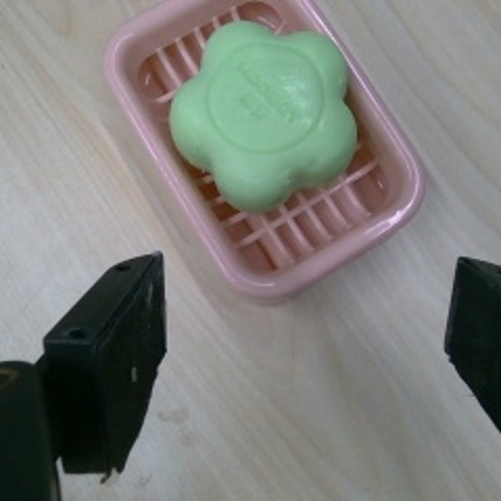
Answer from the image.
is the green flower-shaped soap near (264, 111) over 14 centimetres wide no
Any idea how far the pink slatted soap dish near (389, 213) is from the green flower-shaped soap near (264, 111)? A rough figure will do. 6 centimetres
